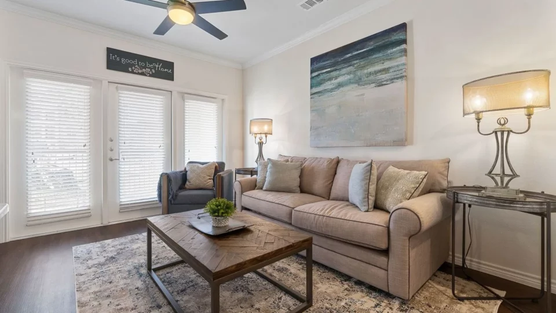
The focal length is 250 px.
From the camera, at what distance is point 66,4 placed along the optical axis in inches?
112

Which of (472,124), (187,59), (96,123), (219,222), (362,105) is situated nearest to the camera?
(219,222)

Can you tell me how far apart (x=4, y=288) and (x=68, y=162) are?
175 cm

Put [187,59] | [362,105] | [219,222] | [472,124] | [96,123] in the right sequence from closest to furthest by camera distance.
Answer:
[219,222] < [472,124] < [362,105] < [96,123] < [187,59]

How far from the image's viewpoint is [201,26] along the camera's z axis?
95.0 inches

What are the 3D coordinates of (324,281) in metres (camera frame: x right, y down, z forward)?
(0.36, 0.98, 1.93)

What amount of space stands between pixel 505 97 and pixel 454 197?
72cm

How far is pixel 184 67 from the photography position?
163 inches

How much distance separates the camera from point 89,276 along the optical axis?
202 cm

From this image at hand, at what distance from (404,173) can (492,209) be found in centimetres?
77

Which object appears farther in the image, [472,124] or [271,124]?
[271,124]

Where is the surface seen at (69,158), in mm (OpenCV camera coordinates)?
(-2696, 26, 3199)

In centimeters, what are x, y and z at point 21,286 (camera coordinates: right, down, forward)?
(-196, 99, 189)

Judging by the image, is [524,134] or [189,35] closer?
[524,134]

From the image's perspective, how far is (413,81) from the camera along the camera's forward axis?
8.27 ft

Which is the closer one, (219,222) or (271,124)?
(219,222)

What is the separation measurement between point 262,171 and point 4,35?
10.9ft

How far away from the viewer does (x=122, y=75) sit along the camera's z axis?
3.57 meters

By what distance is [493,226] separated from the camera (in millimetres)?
2068

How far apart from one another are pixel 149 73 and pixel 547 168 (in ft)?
15.2

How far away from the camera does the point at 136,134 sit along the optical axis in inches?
147

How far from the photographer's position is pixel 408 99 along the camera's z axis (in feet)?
8.39

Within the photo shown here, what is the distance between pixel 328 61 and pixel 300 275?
2.58 m
